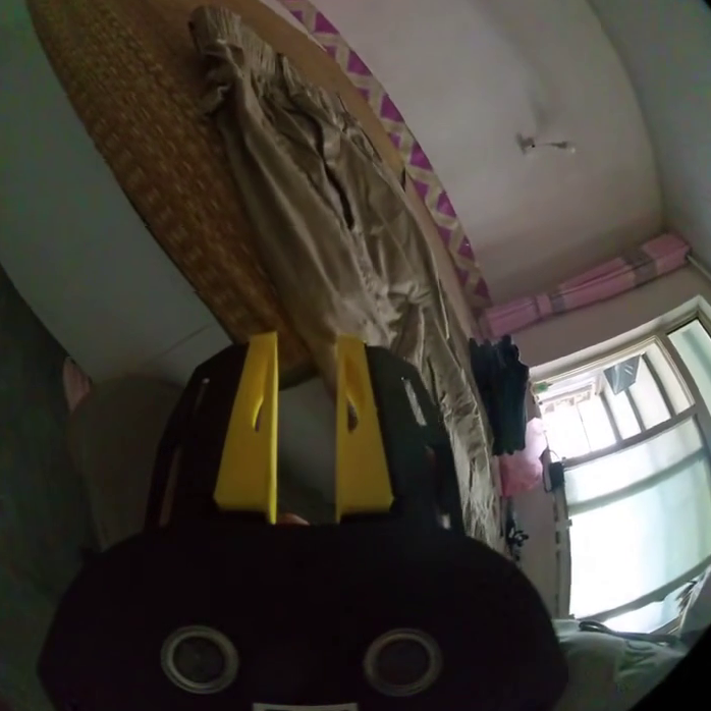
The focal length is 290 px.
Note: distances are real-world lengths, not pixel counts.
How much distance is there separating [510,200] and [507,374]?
5.418 ft

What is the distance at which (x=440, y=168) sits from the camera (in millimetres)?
1818

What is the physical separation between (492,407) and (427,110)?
1911 mm

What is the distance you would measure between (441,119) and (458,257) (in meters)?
1.114

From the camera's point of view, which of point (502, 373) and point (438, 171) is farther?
point (438, 171)

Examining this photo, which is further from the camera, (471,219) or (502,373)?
(471,219)

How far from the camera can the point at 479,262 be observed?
2.329 m

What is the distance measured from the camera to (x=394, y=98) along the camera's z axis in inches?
57.71

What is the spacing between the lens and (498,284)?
2453 mm

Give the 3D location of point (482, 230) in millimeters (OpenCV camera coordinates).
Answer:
(1072, -992, 2130)

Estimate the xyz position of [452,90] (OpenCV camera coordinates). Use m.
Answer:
(0.739, -1.743, 1.378)

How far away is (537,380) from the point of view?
2105 millimetres

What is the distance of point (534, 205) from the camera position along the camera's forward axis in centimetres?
187.8

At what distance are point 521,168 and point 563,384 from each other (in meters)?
1.687

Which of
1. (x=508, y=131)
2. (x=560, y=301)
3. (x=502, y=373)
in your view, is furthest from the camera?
(x=560, y=301)

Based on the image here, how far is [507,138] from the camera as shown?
1554 mm

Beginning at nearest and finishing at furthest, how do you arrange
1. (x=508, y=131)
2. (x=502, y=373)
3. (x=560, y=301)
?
(x=502, y=373), (x=508, y=131), (x=560, y=301)

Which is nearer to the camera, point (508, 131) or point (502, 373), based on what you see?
point (502, 373)

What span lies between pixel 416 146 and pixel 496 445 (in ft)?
6.352

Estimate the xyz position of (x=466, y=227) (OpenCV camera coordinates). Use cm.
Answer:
(92.9, -101.2, 213.1)

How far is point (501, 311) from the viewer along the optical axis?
7.808 ft

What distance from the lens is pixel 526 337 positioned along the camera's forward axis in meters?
2.287

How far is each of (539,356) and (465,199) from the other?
1.374 m
